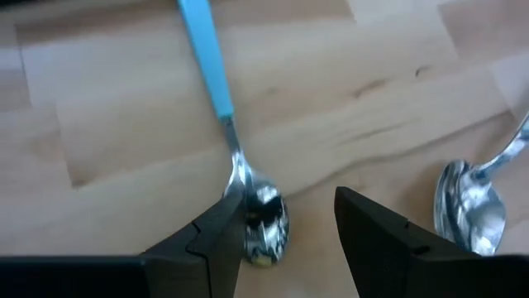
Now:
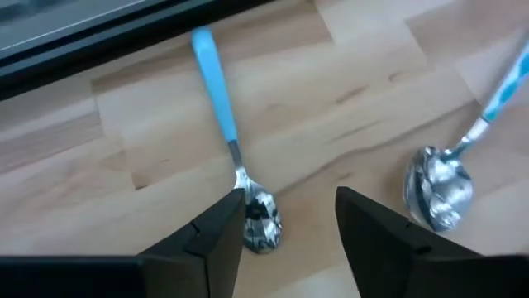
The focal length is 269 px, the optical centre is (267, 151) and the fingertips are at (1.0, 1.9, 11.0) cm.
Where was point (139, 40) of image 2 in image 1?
out of view
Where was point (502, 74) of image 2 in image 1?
out of view
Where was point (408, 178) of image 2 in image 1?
[439, 199]
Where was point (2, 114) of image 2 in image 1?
out of view
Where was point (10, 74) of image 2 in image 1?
out of view
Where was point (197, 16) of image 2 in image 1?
out of view
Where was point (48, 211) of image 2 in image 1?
out of view
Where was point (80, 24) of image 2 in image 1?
out of view
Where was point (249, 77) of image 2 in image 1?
[244, 49]
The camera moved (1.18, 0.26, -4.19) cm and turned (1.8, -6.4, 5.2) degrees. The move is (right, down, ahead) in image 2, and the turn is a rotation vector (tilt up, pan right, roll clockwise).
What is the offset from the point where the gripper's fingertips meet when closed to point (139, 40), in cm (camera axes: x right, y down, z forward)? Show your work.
Match in image 1: out of view, so can't triangulate
Depth by eye ≈ 19.0 cm
Right of the camera = (x − centre x) × depth ÷ focal length = (139 − 267) × 19.0 ÷ 269 = -9.0 cm
Down from the camera = (y − centre y) × depth ÷ focal length = (40 − 151) × 19.0 ÷ 269 = -7.8 cm
From the fingertips = (right, down, depth) − fingertips = (-9.0, -7.8, 19.0) − (1.0, 1.9, 11.0) = (-10.0, -9.7, 8.0) cm
Between the fingers? no
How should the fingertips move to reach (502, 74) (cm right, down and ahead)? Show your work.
Match in image 1: out of view, so can't triangulate
Depth by eye ≈ 18.2 cm
Right of the camera ≈ 16.2 cm
Down from the camera ≈ -5.3 cm
From the fingertips = (right, down, depth) − fingertips = (16.2, -5.3, 18.2) − (1.0, 1.9, 11.0) = (15.2, -7.2, 7.2) cm
Between the fingers? no
